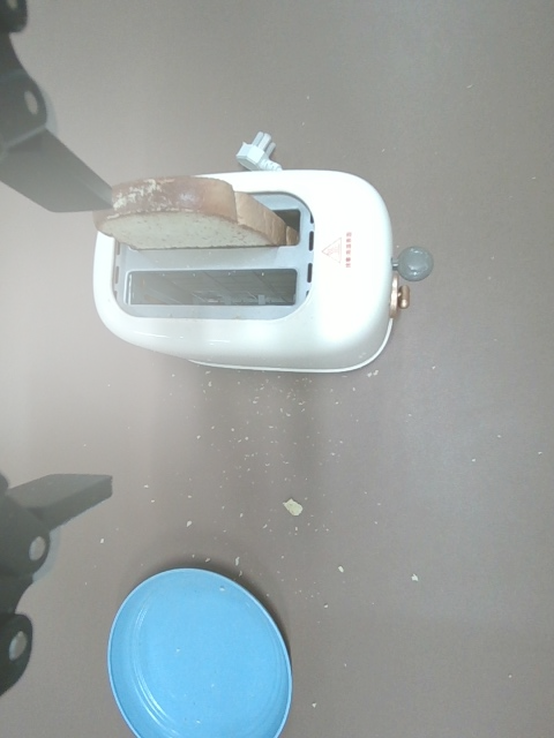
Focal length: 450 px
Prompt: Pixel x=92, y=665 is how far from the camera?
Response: 49.6 cm.

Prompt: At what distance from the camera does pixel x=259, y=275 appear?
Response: Its depth is about 32.3 cm.

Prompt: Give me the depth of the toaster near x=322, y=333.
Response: Somewhere near 29.5 cm.

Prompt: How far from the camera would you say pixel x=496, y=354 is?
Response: 41.4 cm.

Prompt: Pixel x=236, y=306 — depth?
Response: Somewhere near 31.1 cm.

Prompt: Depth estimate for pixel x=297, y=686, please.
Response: It's about 44.1 cm away.

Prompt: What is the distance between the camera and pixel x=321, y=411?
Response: Estimated at 45.1 cm.

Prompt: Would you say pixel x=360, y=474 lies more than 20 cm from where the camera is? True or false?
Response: true

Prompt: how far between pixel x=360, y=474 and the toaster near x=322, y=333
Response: Roughly 19.7 cm in a straight line.

